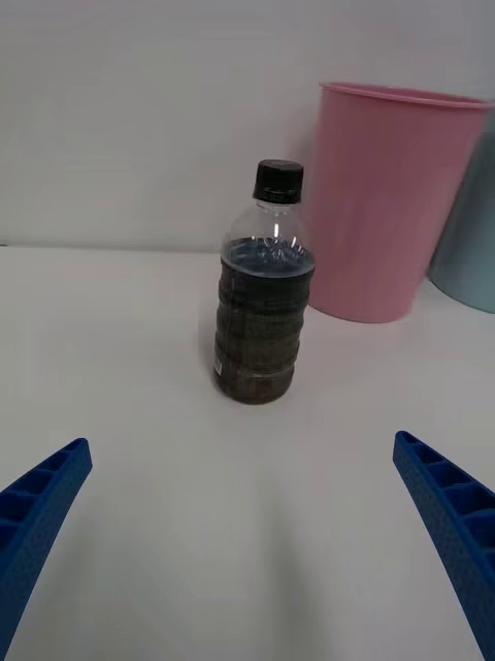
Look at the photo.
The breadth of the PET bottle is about 2.5 inches.
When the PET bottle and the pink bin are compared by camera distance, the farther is the pink bin.
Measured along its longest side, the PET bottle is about 7.2 inches.
